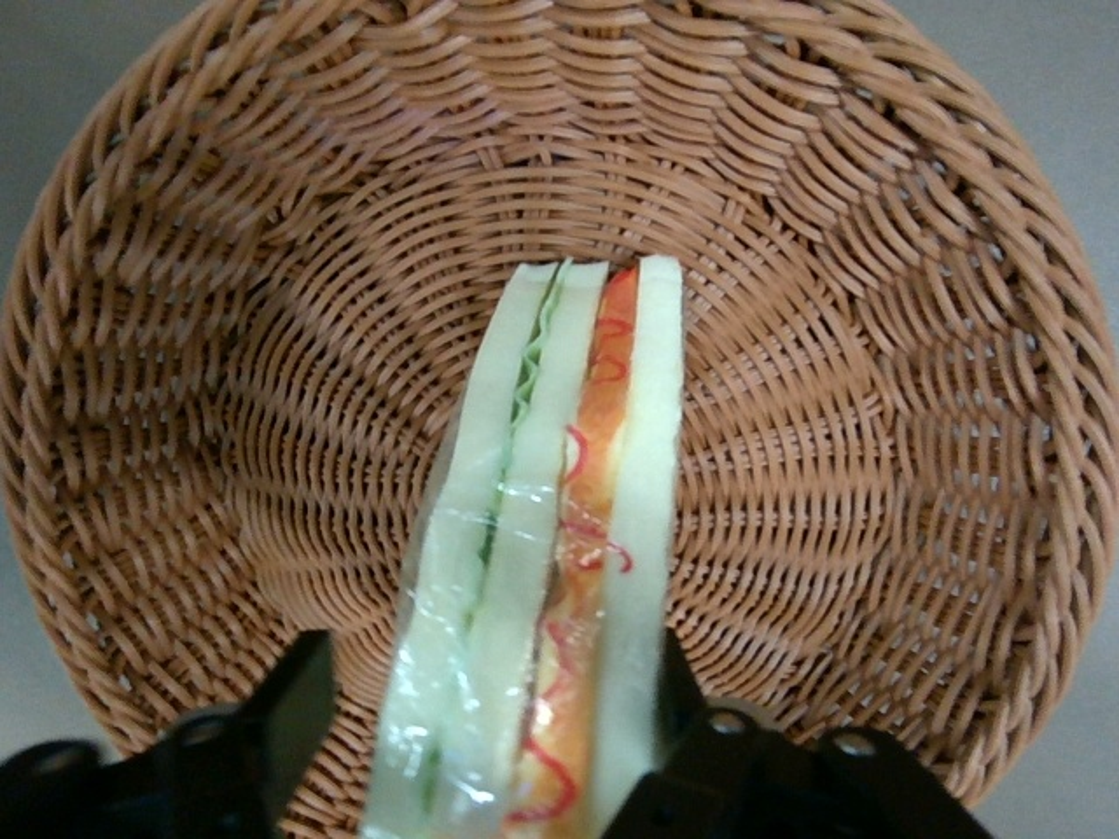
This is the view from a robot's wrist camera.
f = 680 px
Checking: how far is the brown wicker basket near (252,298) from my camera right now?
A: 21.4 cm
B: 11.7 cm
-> A
